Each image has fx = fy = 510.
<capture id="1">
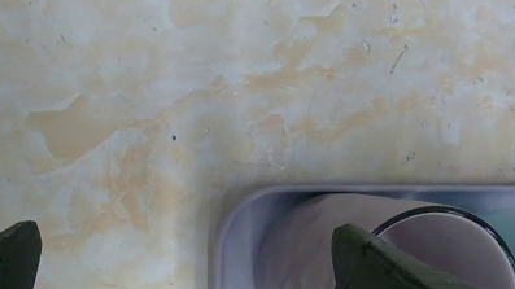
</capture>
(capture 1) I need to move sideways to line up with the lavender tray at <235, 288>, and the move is 3 cm right.
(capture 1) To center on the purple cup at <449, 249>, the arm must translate right.
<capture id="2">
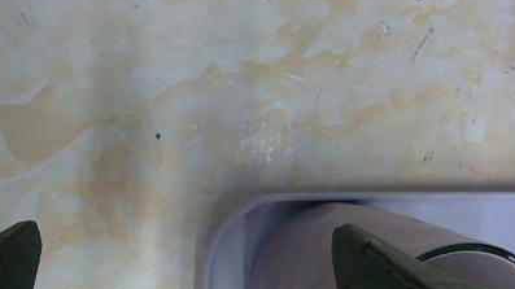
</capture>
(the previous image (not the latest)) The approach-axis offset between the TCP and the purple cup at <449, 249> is 4 cm.
